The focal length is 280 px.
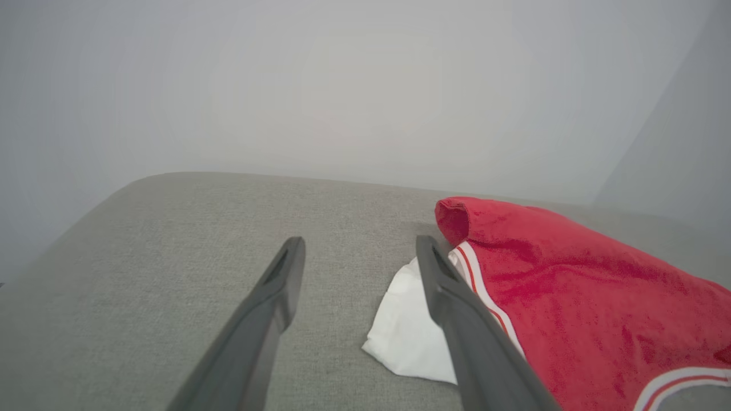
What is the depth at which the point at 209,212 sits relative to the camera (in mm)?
345

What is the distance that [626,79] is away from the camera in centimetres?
55.2

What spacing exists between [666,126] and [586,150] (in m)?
0.197

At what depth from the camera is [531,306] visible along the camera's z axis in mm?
246

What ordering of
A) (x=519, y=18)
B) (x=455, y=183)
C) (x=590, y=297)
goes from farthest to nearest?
(x=455, y=183) > (x=519, y=18) > (x=590, y=297)

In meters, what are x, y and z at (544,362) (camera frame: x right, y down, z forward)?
(0.139, 0.127, 0.210)

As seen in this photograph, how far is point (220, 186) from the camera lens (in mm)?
399

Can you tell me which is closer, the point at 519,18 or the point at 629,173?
the point at 519,18

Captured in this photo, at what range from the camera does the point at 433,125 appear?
1.902 feet

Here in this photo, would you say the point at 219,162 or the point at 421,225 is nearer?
the point at 421,225

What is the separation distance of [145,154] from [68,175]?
0.201 metres

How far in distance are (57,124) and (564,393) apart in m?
0.876

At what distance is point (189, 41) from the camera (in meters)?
0.466

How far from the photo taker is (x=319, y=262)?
0.908 feet

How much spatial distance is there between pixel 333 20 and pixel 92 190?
2.158 ft

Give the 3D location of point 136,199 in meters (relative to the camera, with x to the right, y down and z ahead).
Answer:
(-0.307, 0.003, 0.371)

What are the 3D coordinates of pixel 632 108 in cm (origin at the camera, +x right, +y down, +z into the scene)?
(58.9, -19.7, 58.8)

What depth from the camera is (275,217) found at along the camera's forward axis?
33.9 centimetres

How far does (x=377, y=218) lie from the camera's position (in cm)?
35.1

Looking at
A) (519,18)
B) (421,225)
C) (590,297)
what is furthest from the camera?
(519,18)

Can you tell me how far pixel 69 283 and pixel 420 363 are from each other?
1.057 ft

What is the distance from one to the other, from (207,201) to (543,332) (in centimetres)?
39.6

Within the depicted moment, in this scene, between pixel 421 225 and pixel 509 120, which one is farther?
pixel 509 120
